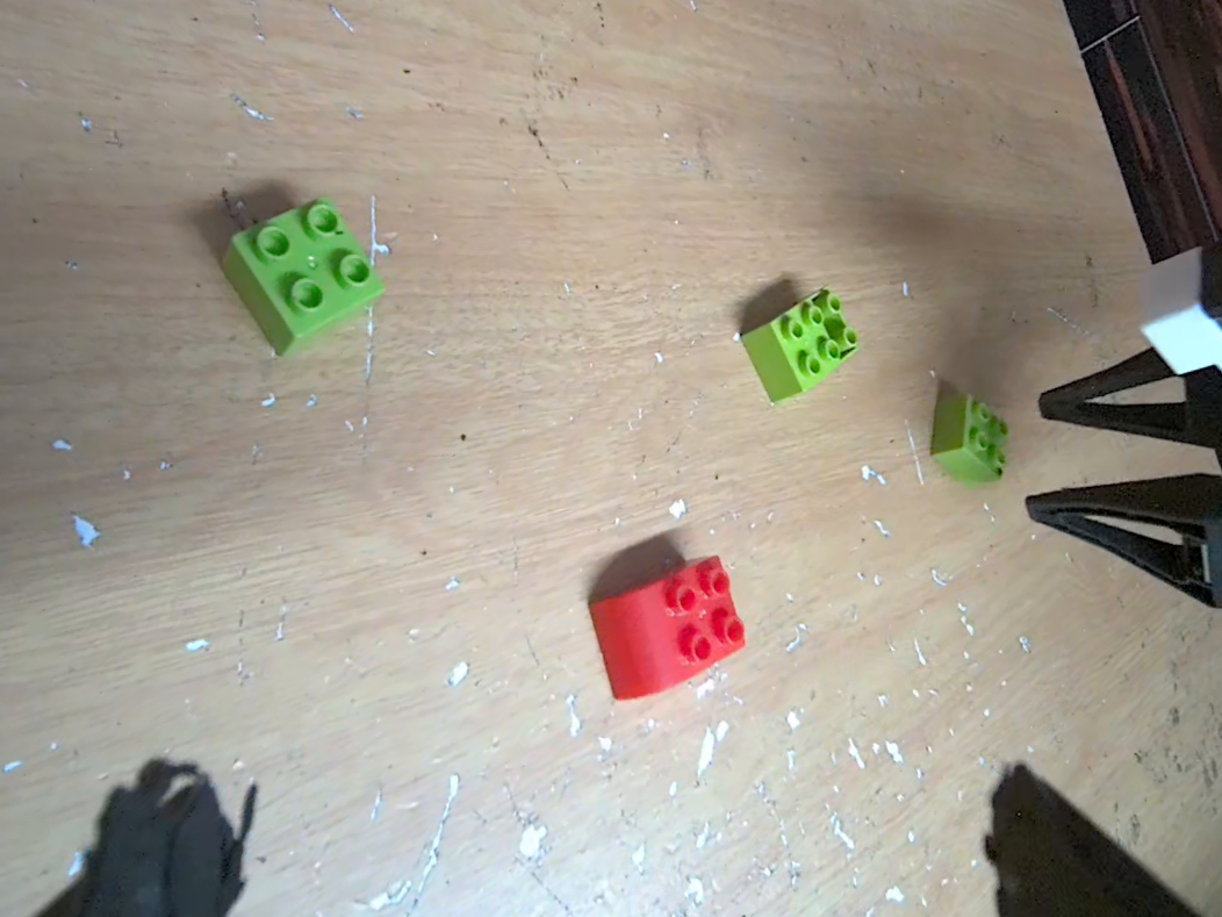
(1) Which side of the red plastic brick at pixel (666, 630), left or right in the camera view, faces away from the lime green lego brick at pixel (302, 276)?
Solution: Right.
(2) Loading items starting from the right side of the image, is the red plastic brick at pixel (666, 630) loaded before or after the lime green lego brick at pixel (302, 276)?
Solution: Before.
